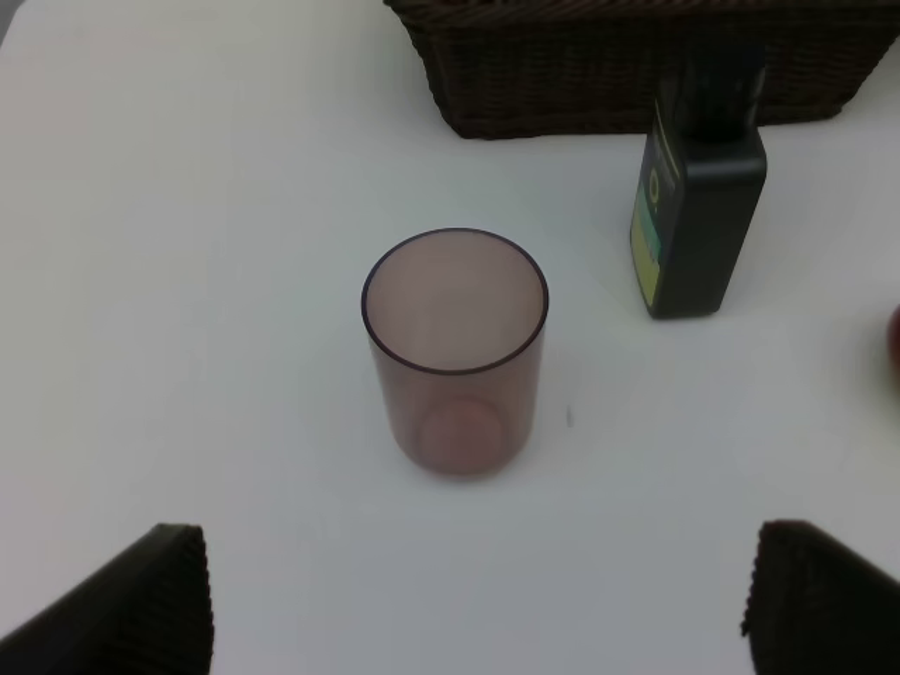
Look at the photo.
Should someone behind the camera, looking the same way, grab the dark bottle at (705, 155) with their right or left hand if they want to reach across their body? left
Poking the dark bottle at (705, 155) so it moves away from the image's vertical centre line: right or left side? left
